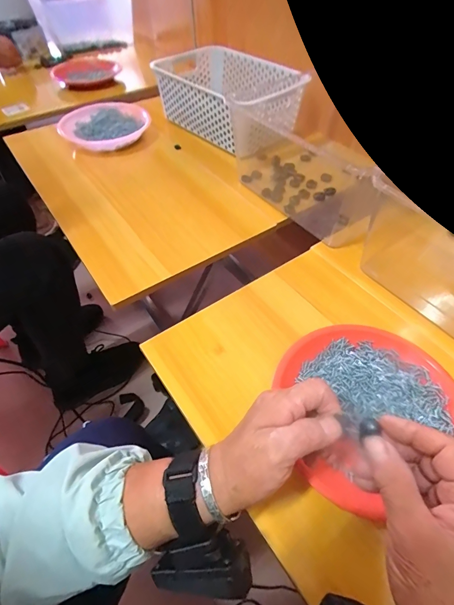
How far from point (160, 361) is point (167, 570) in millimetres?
209

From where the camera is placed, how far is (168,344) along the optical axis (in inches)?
16.28

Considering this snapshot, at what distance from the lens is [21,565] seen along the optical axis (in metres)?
0.24

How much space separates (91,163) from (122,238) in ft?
0.57

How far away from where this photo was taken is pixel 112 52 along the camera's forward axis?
1177 mm

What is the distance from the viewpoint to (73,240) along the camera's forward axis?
599 mm

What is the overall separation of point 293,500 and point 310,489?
0.061ft

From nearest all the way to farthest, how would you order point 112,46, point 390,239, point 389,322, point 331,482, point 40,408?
1. point 331,482
2. point 389,322
3. point 390,239
4. point 40,408
5. point 112,46

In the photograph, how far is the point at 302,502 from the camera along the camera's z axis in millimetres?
310

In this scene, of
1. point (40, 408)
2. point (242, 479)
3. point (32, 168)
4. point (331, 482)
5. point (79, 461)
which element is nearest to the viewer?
point (242, 479)

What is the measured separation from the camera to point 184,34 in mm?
1153

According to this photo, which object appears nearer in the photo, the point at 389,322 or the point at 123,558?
the point at 123,558

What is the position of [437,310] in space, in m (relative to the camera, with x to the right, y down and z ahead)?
(0.289, 0.010, 0.458)

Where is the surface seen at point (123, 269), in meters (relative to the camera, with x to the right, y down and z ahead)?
(-0.226, -0.073, 0.730)

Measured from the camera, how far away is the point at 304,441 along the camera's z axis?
23.2 cm

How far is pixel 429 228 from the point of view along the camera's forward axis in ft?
1.77

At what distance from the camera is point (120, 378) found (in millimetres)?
911

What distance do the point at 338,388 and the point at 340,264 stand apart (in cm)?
20.7

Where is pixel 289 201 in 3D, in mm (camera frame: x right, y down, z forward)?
(111, -181, 594)

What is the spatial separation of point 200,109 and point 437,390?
2.125ft

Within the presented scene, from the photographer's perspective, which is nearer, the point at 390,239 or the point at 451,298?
the point at 451,298

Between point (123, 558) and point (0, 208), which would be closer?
point (123, 558)

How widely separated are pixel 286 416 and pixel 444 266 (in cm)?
39.8
